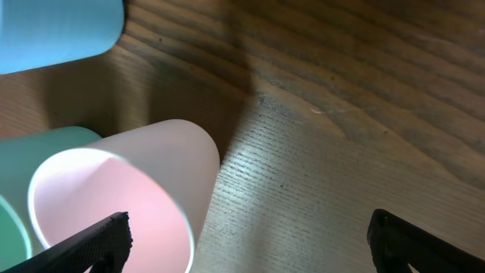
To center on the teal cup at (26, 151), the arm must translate left.
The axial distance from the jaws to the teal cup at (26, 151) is 1.8 inches.
